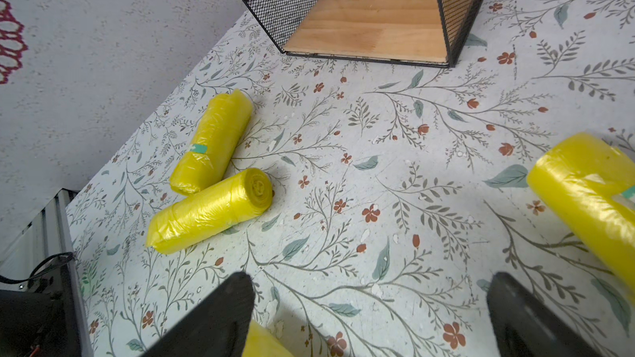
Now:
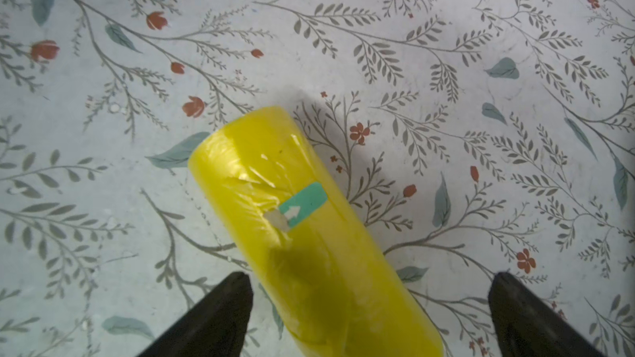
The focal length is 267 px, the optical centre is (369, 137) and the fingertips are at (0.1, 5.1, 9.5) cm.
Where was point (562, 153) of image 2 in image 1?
out of view
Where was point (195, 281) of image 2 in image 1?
[533, 267]
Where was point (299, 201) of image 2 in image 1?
out of view
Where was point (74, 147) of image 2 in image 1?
[443, 176]
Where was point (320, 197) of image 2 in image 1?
out of view
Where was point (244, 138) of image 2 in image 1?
[574, 151]
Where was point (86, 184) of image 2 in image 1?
[452, 196]
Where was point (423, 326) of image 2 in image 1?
out of view
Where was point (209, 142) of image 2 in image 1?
[543, 160]
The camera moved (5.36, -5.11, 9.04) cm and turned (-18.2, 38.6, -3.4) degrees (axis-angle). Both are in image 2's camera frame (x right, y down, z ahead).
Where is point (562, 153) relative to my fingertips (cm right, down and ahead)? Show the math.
In image 1: out of view, so can't triangulate
Depth ≈ 21.2 cm
Right of the camera = (x - centre x) × depth / focal length = (562 - 369) × 21.2 / 267 = 15.3 cm
Down from the camera = (y - centre y) × depth / focal length = (153 - 137) × 21.2 / 267 = 1.3 cm
Offset = (right, down, depth) - fingertips = (15.3, 1.3, 21.2) - (0.1, 5.1, 9.5) = (15.2, -3.8, 11.7) cm
Is that point where the fingertips would close? no
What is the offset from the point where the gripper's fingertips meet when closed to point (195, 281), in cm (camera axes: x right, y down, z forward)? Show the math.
In image 1: (533, 267)
Lens distortion: small
Without the rotation = (533, 267) rotated by (18.2, -38.6, 3.4) degrees = (326, 164)
Shift in x = 326 - 195 = 131 px
Pixels from centre = 326 - 369 = -43 px
Depth = (focal length × move right - pixels from centre × move ahead) / shift = (267 × 5.36 - (-43) × 9.04) / 131 = (1431.12 - (-388.72)) / 131 = 1819.84 / 131 = 13.9 cm
Right of the camera ≈ -9.1 cm
Down from the camera ≈ 7.0 cm
Offset = (right, down, depth) - fingertips = (-9.1, 7.0, 13.9) - (0.1, 5.1, 9.5) = (-9.2, 1.9, 4.4) cm
Is that point where the fingertips would close? no
